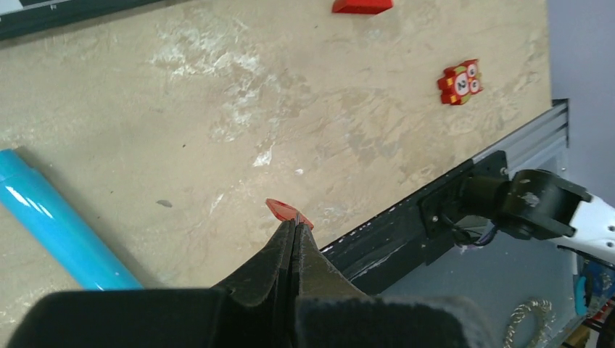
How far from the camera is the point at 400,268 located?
465 mm

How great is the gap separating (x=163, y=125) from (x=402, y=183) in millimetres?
319

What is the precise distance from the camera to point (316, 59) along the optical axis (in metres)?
0.36

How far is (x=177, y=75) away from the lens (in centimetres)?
29.7

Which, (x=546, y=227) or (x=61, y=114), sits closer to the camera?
(x=61, y=114)

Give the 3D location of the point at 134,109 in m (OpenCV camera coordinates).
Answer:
(-0.165, -0.062, 0.286)

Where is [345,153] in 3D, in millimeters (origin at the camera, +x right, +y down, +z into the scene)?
(42, -30, 398)

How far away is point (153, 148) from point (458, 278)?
513mm

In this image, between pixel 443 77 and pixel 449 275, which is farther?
pixel 449 275

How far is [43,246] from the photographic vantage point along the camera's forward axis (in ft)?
0.90

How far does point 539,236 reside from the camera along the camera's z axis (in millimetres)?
389

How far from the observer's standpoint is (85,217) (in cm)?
28.4

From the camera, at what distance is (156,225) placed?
312 mm

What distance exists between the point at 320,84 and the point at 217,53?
0.12 metres

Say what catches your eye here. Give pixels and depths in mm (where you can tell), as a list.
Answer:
- bare counter [218,87]: 316 mm
- keyring [289,212]

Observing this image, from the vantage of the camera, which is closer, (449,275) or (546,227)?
(546,227)

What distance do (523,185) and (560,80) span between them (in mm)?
338

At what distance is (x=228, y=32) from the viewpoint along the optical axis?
1.018ft
